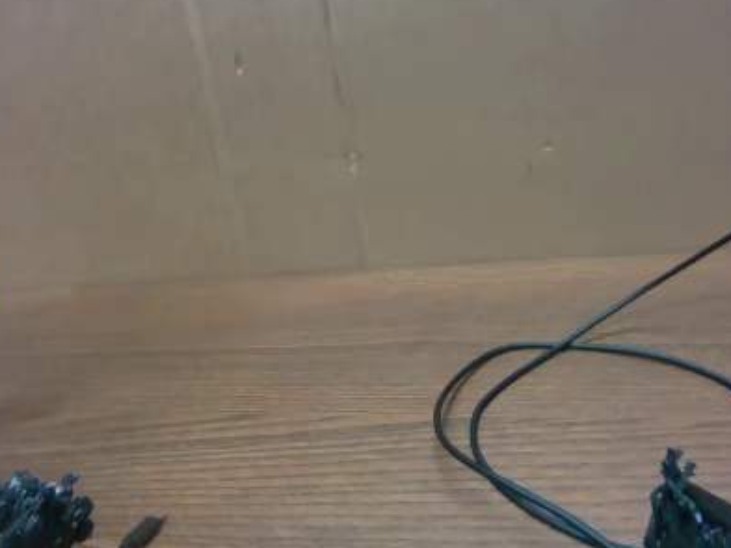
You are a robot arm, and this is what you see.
point (666, 303) depth ... 50.2 centimetres
Distance (point (570, 537), point (162, 478)) ... 25.7 centimetres
estimated depth of point (162, 478) ... 39.7 centimetres
point (696, 127) depth value ... 54.2 centimetres
point (570, 537) depth value ... 30.6 centimetres
point (103, 279) behind point (322, 78) (depth) ... 15.7 centimetres
point (103, 279) distance from point (666, 303) ... 63.5 centimetres
